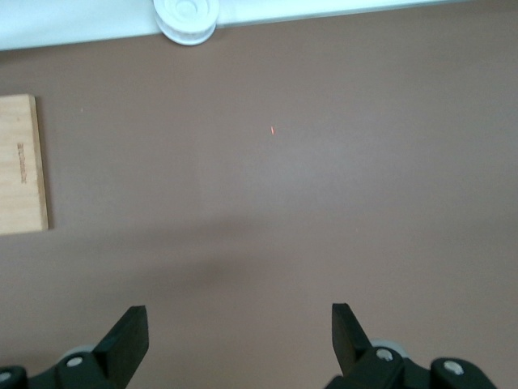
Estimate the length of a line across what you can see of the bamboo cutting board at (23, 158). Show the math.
Real size: about 24.0 cm
Edge pixels: (23, 95), (23, 232)
Size in pixels = 232 - 95 = 137 px
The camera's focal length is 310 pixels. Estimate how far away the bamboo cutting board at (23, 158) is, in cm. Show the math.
Distance = focal length * real size / size in pixels = 310 * 24.0 / 137 = 54.3 cm
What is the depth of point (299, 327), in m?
0.56
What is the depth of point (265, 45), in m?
0.56
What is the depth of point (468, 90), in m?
0.56
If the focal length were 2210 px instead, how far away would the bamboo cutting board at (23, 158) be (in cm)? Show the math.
Distance = focal length * real size / size in pixels = 2210 * 24.0 / 137 = 387.2 cm
